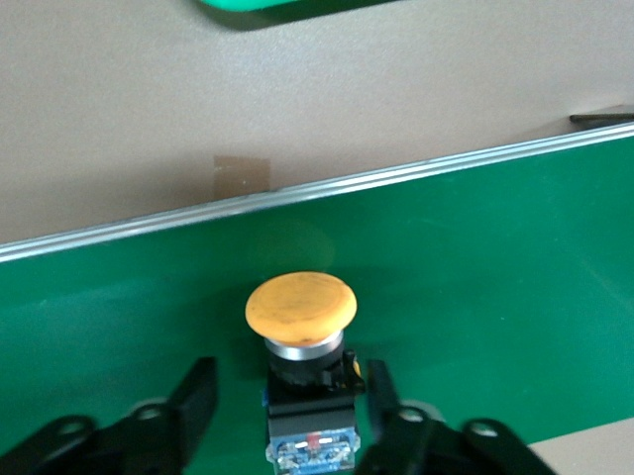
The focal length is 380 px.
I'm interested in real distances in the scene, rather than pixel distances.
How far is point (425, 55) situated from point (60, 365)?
0.719ft

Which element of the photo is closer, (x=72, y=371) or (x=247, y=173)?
(x=72, y=371)

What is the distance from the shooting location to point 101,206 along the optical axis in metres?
0.20

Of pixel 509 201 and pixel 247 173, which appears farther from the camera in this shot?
pixel 247 173

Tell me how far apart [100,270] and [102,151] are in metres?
0.08

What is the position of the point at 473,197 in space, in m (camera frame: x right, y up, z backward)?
(0.061, 0.017, -0.151)

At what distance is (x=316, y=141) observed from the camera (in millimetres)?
204

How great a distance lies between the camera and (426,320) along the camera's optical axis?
0.17 metres

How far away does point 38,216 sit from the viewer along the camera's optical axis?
19.7cm

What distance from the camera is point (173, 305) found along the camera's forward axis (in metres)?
0.15

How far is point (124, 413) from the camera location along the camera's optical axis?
0.16 m

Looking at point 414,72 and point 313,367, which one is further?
point 414,72

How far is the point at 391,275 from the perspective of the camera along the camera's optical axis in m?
0.16

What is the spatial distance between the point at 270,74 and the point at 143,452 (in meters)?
0.17

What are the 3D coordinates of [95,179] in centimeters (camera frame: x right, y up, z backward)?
(-11.5, 3.1, -19.6)

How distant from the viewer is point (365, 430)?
0.580 ft

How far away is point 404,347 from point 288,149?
0.12m
